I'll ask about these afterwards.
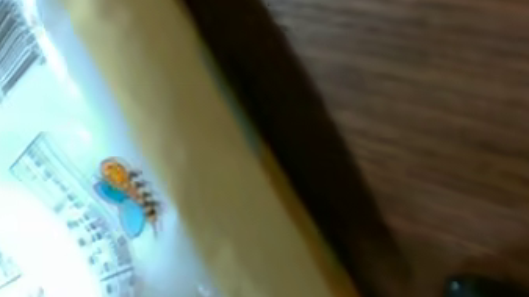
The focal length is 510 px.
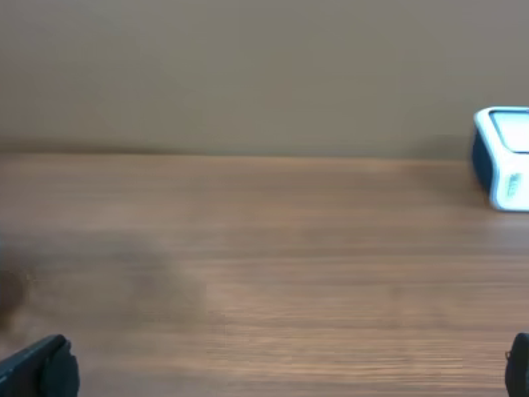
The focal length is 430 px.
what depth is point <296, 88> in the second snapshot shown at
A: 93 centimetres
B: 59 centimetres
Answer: B
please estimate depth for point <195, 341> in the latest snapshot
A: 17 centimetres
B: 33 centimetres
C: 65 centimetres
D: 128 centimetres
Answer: B
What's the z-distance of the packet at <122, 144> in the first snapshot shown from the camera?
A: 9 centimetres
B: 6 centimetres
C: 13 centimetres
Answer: A
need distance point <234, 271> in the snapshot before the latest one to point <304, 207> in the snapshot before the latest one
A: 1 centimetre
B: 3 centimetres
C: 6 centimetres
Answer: B
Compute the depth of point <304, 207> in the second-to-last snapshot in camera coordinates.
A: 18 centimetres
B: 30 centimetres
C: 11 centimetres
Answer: C
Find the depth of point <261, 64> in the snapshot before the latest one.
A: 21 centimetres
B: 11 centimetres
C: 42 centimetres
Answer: B
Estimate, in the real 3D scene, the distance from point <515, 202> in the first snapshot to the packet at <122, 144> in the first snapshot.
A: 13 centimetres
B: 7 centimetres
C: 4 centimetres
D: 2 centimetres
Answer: B
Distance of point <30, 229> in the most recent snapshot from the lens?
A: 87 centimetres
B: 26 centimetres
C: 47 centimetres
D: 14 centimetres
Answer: C
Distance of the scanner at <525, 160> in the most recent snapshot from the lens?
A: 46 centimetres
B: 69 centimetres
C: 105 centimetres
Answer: A
